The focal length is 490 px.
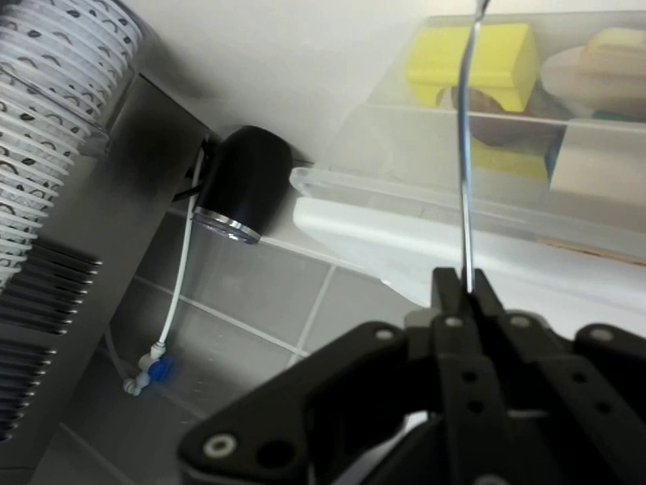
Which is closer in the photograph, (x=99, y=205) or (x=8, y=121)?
(x=8, y=121)

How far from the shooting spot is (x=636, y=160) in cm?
20.3

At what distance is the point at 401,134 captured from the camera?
0.246 meters

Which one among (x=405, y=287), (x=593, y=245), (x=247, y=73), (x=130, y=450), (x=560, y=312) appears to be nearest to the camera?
(x=593, y=245)

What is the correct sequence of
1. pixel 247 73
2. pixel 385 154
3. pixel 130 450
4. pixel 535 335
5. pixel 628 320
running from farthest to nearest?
pixel 130 450 → pixel 247 73 → pixel 385 154 → pixel 628 320 → pixel 535 335

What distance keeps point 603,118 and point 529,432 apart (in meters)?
0.223

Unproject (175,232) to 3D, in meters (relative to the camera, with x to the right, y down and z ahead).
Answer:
(-0.194, -0.013, 0.675)

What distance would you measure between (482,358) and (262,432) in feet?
0.154

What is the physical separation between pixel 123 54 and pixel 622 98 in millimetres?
377

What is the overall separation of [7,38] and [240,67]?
0.165 meters

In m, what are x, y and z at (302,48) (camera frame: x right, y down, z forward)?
(-0.014, -0.137, 0.353)

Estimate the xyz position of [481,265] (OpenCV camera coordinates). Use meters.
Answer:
(0.066, 0.010, 0.200)

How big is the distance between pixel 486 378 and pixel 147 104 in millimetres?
561

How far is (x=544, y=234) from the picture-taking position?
17.4cm

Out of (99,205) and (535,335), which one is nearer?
(535,335)

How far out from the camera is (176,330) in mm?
621

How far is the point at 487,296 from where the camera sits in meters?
0.141

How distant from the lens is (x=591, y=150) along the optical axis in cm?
21.5

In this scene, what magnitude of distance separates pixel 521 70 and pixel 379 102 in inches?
2.84

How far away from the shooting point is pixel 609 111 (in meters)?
0.245

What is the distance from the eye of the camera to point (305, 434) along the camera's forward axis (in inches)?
3.58

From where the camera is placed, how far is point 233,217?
52.8cm

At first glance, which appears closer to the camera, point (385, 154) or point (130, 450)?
point (385, 154)
